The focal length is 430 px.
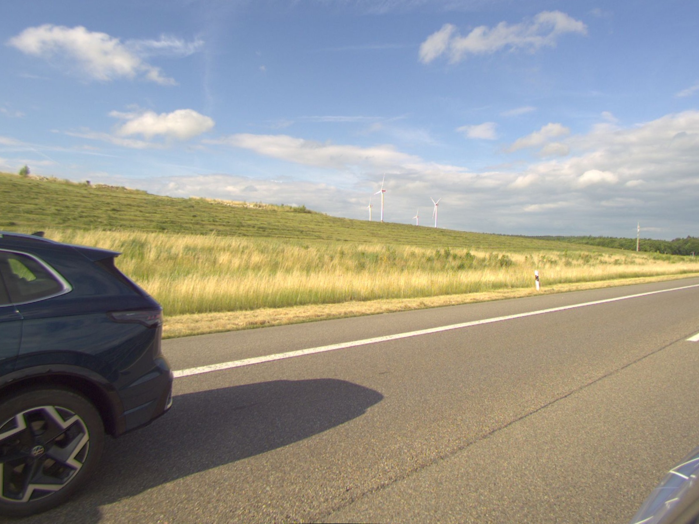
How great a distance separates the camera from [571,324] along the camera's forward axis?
32.6ft

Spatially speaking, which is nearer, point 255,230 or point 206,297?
point 206,297

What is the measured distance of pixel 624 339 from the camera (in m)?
8.16

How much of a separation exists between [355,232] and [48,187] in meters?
40.9

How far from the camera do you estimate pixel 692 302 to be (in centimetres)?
1510

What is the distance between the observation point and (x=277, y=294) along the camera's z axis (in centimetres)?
1427

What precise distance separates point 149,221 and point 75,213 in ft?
20.0

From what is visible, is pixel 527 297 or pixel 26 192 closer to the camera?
pixel 527 297

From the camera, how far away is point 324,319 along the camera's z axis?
10.9m

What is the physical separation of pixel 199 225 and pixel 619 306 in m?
39.4

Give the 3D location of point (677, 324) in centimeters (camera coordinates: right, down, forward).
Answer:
(744, 135, 1011)

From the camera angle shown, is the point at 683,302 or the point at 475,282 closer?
the point at 683,302

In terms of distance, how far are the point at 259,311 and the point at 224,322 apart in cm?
277

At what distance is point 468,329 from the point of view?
30.4 ft

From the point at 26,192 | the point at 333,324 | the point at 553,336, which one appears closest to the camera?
the point at 553,336

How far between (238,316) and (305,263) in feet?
61.9

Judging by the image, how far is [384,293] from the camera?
1755 cm

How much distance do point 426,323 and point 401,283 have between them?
8771mm

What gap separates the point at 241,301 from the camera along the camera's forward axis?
43.4 feet

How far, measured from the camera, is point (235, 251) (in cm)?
3036

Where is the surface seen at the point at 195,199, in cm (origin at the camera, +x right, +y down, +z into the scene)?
(-2742, -1067, 7641)

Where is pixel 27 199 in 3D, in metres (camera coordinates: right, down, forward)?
(-31.92, -5.99, 41.89)

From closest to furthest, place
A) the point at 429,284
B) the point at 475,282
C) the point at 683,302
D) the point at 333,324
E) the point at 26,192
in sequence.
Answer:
the point at 333,324 → the point at 683,302 → the point at 429,284 → the point at 475,282 → the point at 26,192
